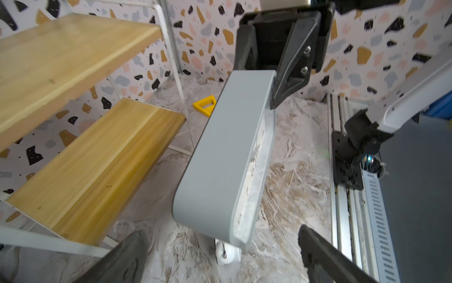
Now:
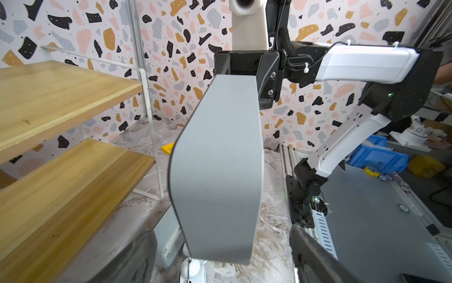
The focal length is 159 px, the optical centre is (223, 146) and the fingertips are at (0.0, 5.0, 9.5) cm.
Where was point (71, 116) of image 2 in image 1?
[90, 72]
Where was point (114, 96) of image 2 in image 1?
[131, 45]
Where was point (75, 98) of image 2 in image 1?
[95, 51]
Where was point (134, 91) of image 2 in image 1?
[153, 37]
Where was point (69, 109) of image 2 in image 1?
[89, 65]
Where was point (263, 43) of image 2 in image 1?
out of view
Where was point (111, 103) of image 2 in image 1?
[130, 54]
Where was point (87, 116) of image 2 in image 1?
[107, 71]
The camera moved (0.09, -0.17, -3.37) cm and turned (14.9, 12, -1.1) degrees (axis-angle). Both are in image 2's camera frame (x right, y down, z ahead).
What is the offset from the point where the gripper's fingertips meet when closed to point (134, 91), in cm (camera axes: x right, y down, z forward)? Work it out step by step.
Match in image 1: (153, 37)
Lens distortion: small, but non-square pixels can throw off triangulation
Depth by eye ≈ 26.8 cm
Right of the camera ≈ -15.0 cm
Down from the camera ≈ -8.8 cm
Offset = (right, down, depth) - fingertips = (-15.0, -8.8, 26.8) - (0.0, 5.0, 9.5) = (-15.0, -13.8, 17.3) cm
Would the fingertips close on that exact spot? no
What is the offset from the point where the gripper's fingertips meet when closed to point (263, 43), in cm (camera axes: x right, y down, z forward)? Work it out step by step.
Match in image 1: out of view, so can't triangulate
Depth by eye ≈ 22.9 cm
Right of the camera ≈ 5.8 cm
Down from the camera ≈ -14.0 cm
Offset = (right, down, depth) - fingertips = (5.8, -14.0, 22.9) - (0.0, 5.0, 9.5) = (5.8, -19.0, 13.4) cm
Would the fingertips close on that exact spot? no
